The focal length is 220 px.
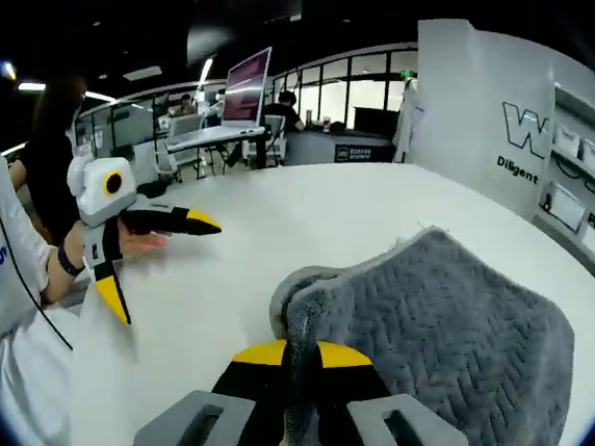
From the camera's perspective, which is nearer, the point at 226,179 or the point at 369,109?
the point at 226,179

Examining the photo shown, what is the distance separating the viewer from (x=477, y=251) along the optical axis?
30.5cm

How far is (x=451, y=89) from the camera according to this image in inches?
65.76

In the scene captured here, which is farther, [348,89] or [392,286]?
[348,89]

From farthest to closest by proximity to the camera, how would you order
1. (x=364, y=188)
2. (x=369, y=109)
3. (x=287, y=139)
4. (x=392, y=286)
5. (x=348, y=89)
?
(x=348, y=89), (x=369, y=109), (x=287, y=139), (x=364, y=188), (x=392, y=286)

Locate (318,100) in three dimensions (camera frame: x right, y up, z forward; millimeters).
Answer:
(510, 2948, 4679)

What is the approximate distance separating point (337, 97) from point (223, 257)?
482.9 cm

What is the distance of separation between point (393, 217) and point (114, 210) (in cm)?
45.3

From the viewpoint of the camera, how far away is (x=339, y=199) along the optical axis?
1.545 feet

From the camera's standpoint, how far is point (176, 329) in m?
0.17

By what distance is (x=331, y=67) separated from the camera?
3981mm

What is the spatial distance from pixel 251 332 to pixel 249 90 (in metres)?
0.63

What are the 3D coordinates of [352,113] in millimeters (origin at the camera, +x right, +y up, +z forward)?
(1075, 2184, 3907)

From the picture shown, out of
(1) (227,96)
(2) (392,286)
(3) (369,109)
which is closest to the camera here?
(2) (392,286)

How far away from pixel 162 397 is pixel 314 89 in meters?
5.74

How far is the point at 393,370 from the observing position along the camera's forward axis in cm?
13.4

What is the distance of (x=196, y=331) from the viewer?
16.9cm

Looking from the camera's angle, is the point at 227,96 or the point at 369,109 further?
the point at 369,109

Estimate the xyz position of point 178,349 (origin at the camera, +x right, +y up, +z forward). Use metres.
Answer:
(-0.105, -0.109, 0.148)

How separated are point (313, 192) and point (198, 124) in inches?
73.95

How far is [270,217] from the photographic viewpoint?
0.38 m

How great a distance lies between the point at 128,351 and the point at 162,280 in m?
0.10

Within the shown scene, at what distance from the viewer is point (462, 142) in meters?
1.82
